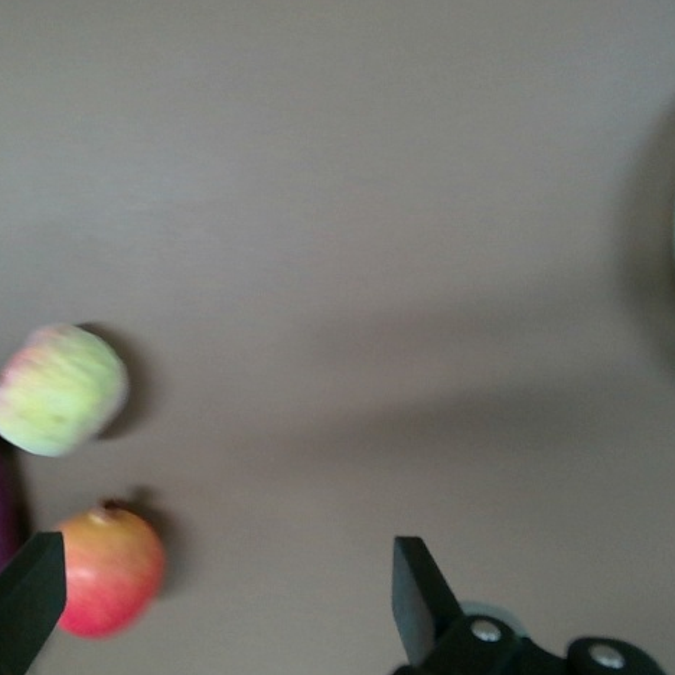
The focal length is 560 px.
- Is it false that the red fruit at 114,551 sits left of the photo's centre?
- no
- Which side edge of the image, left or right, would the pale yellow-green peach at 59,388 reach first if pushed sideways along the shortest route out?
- left
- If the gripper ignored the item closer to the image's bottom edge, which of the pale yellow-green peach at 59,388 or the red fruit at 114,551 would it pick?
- the pale yellow-green peach
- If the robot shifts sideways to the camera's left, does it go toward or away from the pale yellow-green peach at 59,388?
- toward
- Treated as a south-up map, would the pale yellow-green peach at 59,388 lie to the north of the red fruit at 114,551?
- no
